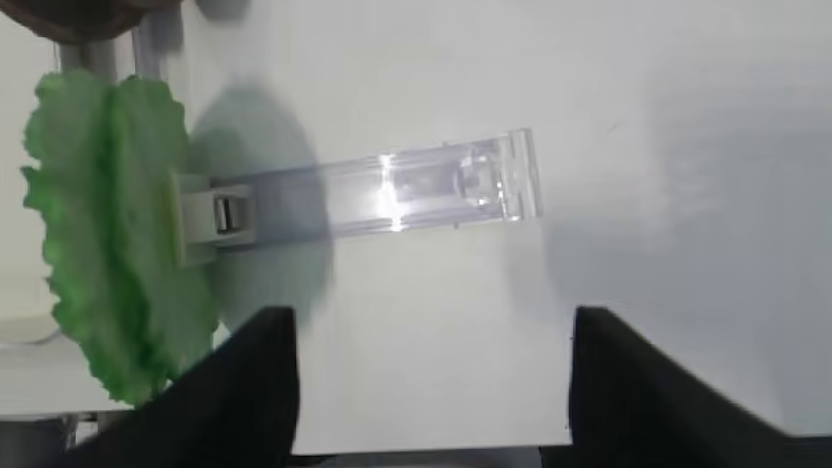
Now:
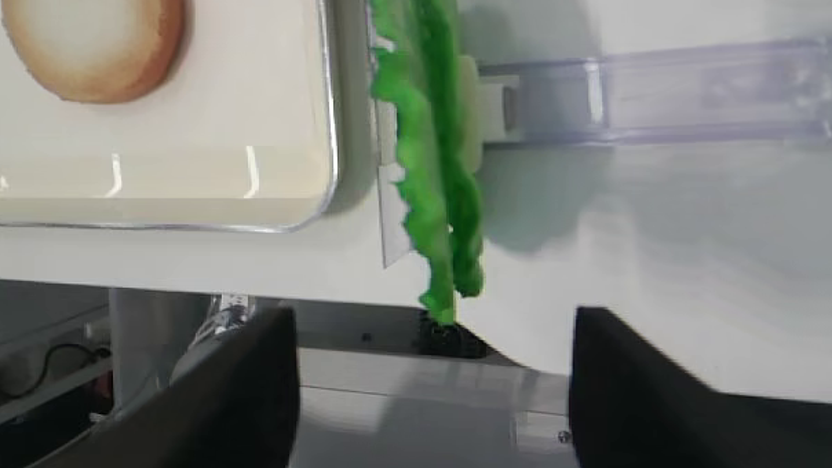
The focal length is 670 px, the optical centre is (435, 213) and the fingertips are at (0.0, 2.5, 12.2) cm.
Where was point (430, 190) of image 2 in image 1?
[81, 282]
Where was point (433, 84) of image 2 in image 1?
[100, 194]
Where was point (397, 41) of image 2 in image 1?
[43, 160]
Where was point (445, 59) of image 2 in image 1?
[114, 173]
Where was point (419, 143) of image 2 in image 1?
[65, 242]
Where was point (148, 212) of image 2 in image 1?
out of view
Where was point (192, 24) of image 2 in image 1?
out of view
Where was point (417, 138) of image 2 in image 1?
[63, 238]
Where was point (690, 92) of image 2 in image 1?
[386, 191]
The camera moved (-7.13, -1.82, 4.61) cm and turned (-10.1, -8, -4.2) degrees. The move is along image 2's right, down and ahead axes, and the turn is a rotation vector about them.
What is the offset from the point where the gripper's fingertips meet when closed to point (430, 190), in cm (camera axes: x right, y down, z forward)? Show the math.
In image 1: (81, 282)
Lens distortion: small
With the camera's turn undone = (81, 282) rotated by (10.1, 8, 4.2) degrees = (193, 142)
Disparity in x = 193 - 430 = -237 px
Pixels from centre = 193 - 435 = -242 px
Depth = (focal length * move right - pixels from centre * move ahead) / disparity = (670 * (-7.13) - (-242) * 4.61) / (-237) = (-4777.1 - (-1115.62)) / (-237) = -3661.48 / (-237) = 15.4 cm
Right of the camera = (x - centre x) * depth / focal length = (430 - 435) * 15.4 / 670 = -0.1 cm
Down from the camera = (y - centre y) * depth / focal length = (190 - 213) * 15.4 / 670 = -0.5 cm
From the fingertips = (right, down, depth) - fingertips = (-0.1, -0.5, 15.4) - (0.0, 2.5, 12.2) = (-0.1, -3.0, 3.2) cm
Would the fingertips close on that exact spot? no
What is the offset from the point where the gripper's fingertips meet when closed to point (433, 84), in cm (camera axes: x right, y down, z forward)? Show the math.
In image 1: (100, 194)
Lens distortion: small
With the camera's turn undone = (100, 194) rotated by (10.1, 8, 4.2) degrees = (210, 58)
Disparity in x = 210 - 433 = -223 px
Pixels from centre = 210 - 435 = -225 px
Depth = (focal length * move right - pixels from centre * move ahead) / disparity = (670 * (-7.13) - (-225) * 4.61) / (-223) = (-4777.1 - (-1037.25)) / (-223) = -3739.85 / (-223) = 16.8 cm
Right of the camera = (x - centre x) * depth / focal length = (433 - 435) * 16.8 / 670 = -0.1 cm
Down from the camera = (y - centre y) * depth / focal length = (84 - 213) * 16.8 / 670 = -3.2 cm
From the fingertips = (right, down, depth) - fingertips = (-0.1, -3.2, 16.8) - (0.0, 2.5, 12.2) = (-0.1, -5.7, 4.6) cm
Would the fingertips close on that exact spot? no
